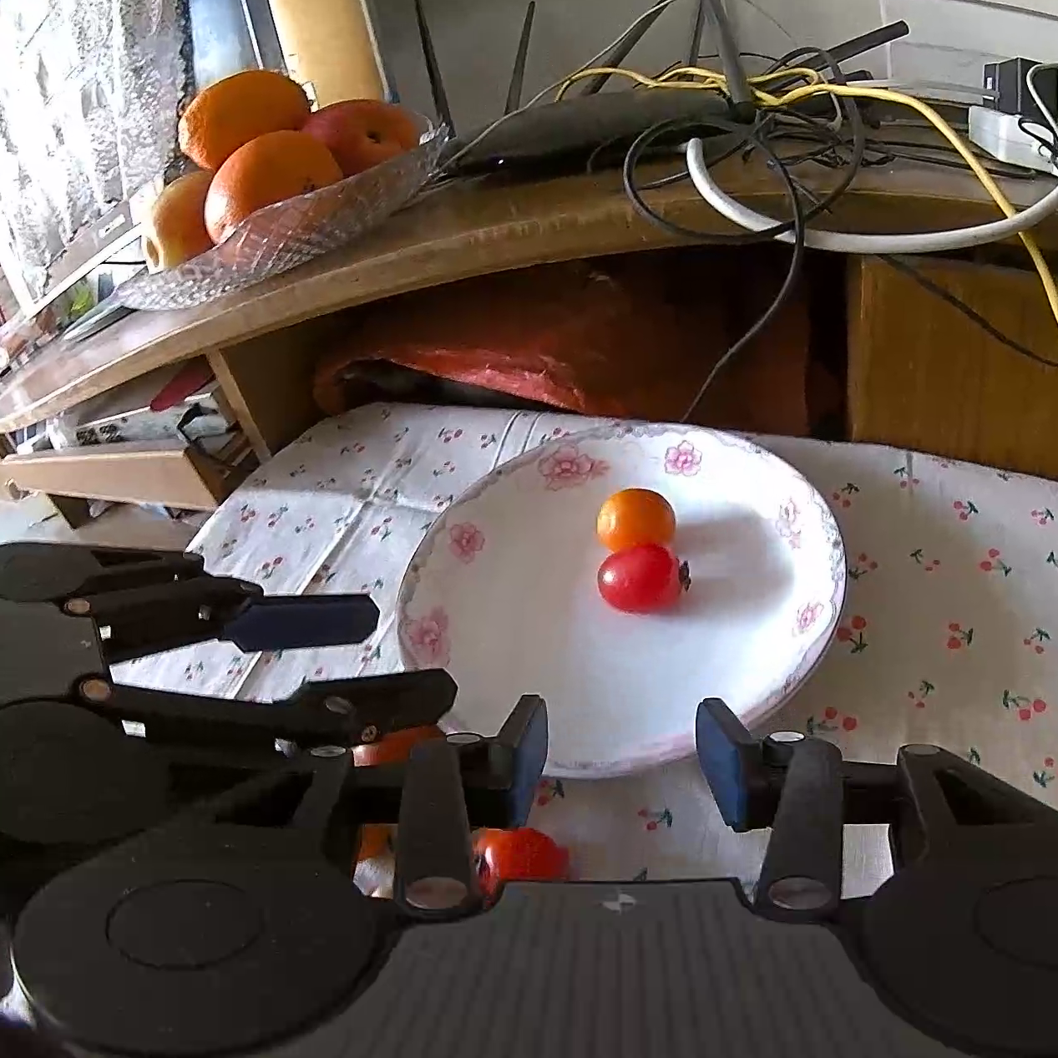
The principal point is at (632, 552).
Input: How is the apple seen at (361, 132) positioned relative to the camera? Give its x, y, z in inches, where the axes are x right, y down, z forward.
Output: (-6.2, -10.1, 11.1)
